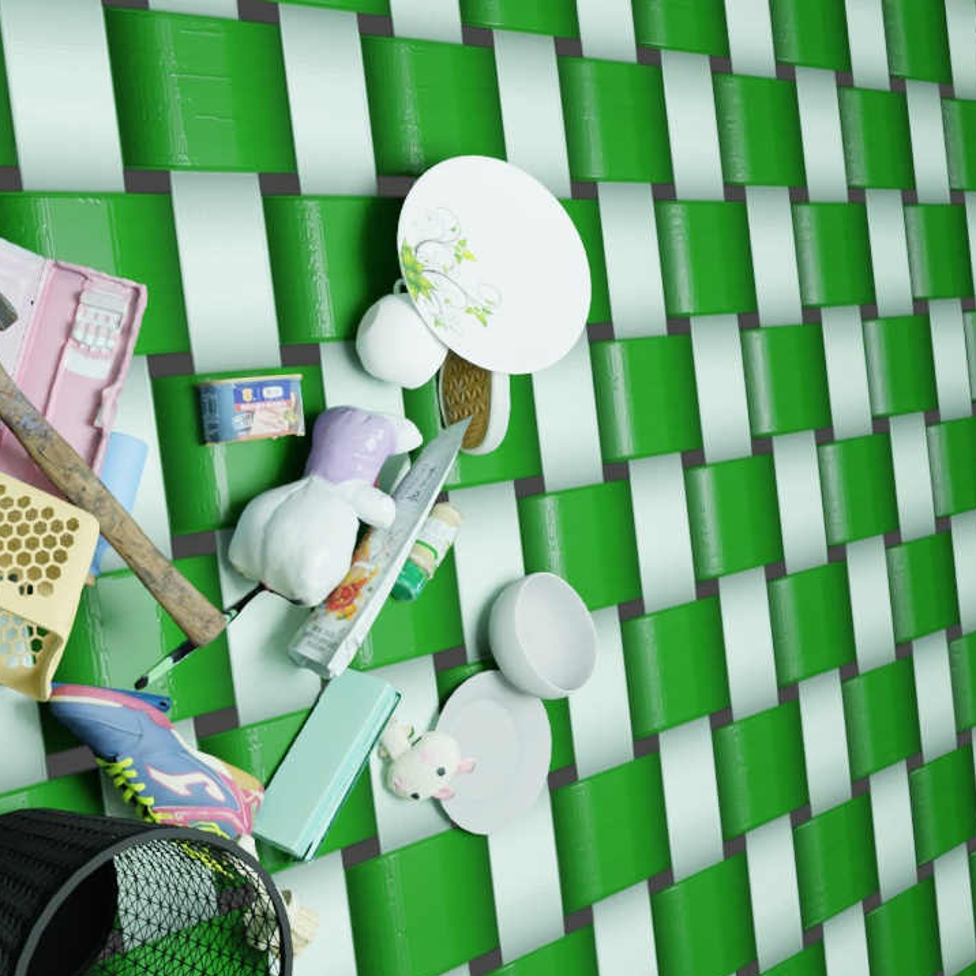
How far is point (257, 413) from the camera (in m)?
1.14
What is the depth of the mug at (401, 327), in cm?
125.1
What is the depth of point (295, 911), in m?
1.03
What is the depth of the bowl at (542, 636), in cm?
134.9
